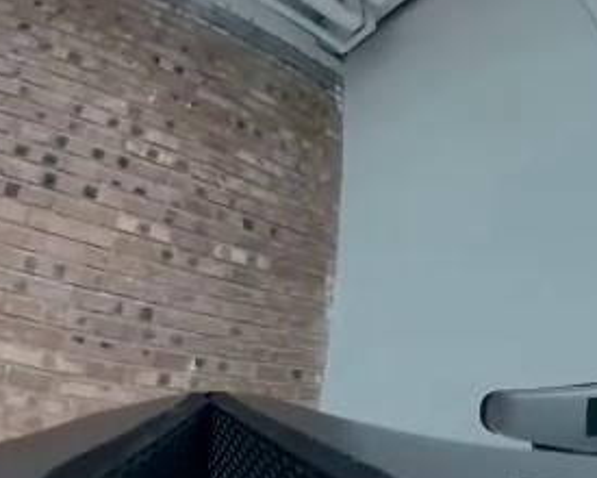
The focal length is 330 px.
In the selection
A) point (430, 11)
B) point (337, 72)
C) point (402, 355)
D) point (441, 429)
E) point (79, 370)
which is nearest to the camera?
point (79, 370)

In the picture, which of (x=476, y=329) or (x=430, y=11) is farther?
(x=430, y=11)

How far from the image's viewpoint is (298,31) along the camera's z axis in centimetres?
140.2

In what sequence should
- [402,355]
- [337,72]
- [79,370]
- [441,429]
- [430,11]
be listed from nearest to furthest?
[79,370]
[441,429]
[402,355]
[430,11]
[337,72]

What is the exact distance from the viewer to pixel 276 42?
1315 mm

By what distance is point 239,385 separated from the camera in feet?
3.10

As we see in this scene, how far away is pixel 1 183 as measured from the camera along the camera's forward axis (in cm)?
58.7

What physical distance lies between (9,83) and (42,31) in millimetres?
218

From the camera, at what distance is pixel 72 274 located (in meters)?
0.68

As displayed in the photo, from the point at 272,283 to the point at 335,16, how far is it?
40.79 inches

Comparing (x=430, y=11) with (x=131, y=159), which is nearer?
(x=131, y=159)

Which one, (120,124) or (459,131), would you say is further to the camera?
(459,131)

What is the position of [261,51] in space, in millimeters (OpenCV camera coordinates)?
(-119, -770, 1246)

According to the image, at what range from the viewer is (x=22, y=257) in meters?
0.60

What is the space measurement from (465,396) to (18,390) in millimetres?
1144

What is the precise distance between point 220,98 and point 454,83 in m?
0.84

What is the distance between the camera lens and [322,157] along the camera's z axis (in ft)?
4.40

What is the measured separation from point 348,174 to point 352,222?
21.7 centimetres

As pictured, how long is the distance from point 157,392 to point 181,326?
0.19 metres

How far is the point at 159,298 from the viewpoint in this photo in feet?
2.70

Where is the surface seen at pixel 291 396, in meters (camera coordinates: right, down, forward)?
(-0.004, 0.530, 1.064)

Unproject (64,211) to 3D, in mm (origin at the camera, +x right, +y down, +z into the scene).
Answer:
(-584, -72, 688)

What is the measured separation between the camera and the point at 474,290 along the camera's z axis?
92.5 cm
